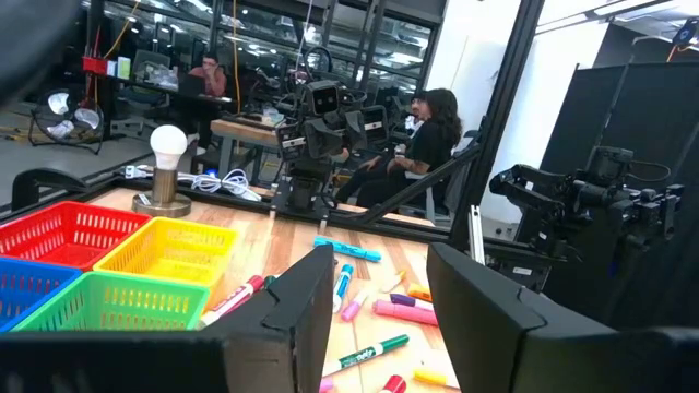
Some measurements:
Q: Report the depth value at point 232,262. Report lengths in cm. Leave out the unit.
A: 52.2
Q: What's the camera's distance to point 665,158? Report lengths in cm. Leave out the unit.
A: 189.2
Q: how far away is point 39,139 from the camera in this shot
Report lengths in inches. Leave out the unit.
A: 145.1
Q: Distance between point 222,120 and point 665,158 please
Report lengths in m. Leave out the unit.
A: 2.456
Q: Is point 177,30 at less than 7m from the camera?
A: Yes.
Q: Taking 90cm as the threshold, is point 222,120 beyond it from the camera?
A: Yes.
